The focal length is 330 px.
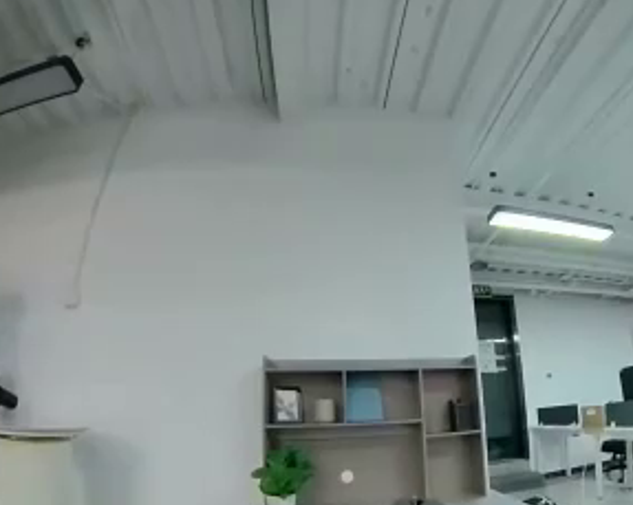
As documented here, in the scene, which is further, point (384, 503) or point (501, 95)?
point (501, 95)

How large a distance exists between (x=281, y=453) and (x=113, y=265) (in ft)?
4.112

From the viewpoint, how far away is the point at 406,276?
1.546m

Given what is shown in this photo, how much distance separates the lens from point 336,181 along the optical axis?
1817mm

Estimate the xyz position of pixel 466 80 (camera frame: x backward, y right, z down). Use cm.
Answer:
(-181.8, 82.1, -106.8)

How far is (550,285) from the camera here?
362.8cm

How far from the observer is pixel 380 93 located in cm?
201.2

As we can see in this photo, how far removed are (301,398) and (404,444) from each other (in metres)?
0.481

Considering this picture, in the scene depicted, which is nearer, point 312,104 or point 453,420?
point 453,420

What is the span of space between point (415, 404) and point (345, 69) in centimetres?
184.1

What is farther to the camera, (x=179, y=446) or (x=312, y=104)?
(x=312, y=104)

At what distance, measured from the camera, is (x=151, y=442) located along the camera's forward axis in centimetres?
128.0

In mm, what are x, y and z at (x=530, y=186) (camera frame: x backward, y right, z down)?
(-2459, 1741, -644)

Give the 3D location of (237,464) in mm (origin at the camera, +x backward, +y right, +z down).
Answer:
(-1216, -372, 845)

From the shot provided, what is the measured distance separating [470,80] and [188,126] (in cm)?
167.7

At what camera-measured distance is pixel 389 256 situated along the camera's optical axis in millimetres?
1600

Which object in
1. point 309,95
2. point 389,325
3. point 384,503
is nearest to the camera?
point 384,503

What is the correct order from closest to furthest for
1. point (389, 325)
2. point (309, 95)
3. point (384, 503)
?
point (384, 503) → point (389, 325) → point (309, 95)

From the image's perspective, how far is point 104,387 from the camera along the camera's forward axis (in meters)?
1.403

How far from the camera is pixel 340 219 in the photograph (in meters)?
1.708

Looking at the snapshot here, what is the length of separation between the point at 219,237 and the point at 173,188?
43.7 centimetres

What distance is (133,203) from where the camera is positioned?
1.836 meters

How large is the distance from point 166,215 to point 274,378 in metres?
1.033
